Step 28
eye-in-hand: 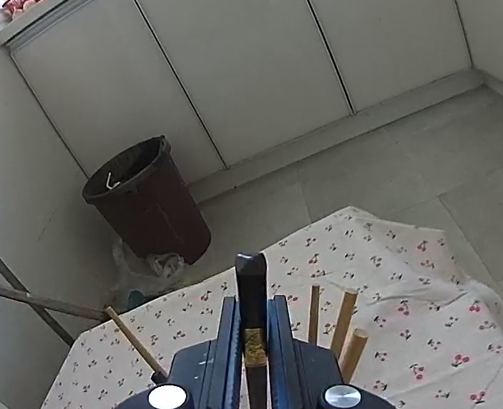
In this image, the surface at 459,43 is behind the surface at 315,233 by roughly five hundred forty-four millimetres.
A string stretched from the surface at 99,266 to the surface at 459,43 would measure one thousand two hundred twenty-one millimetres.
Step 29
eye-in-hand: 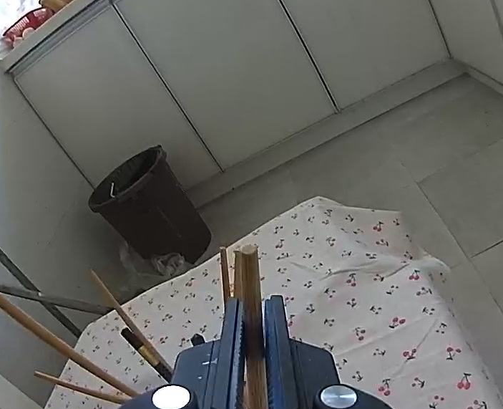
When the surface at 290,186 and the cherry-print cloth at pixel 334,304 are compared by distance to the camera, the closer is the cherry-print cloth at pixel 334,304.
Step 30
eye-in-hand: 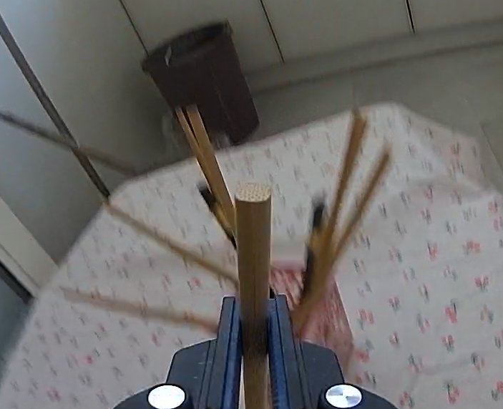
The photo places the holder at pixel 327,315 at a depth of three hundred twenty millimetres.
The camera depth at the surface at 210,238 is five hundred forty-six millimetres.
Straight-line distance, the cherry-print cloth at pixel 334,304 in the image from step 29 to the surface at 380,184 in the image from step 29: six hundred sixty millimetres.
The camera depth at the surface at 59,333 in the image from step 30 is five hundred twenty millimetres.
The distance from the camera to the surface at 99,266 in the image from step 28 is one thousand one hundred seventy-one millimetres.
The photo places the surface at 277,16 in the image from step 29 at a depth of one thousand one hundred fifty-eight millimetres.
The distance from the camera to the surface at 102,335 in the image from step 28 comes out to six hundred twenty-eight millimetres.
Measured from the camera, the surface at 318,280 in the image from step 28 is five hundred twenty-two millimetres away.
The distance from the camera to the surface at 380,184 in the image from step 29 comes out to one thousand eighty-eight millimetres.
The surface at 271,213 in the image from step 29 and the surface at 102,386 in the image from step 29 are seven hundred fifty-nine millimetres apart.
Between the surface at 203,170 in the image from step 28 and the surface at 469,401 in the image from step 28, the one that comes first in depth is the surface at 469,401 in the image from step 28.
